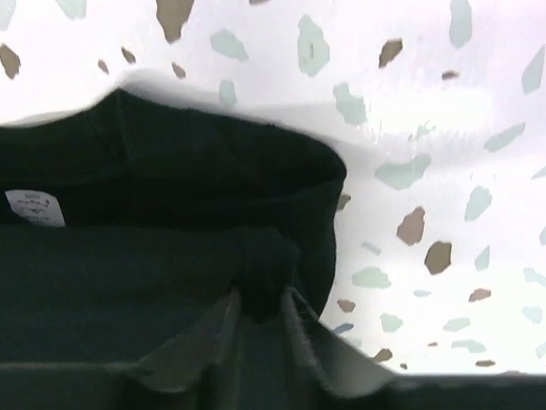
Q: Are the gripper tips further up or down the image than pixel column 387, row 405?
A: Up.
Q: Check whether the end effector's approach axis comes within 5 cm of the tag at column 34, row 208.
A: No.
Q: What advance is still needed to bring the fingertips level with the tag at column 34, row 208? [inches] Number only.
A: 2.4
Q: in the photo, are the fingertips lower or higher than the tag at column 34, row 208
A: Lower.
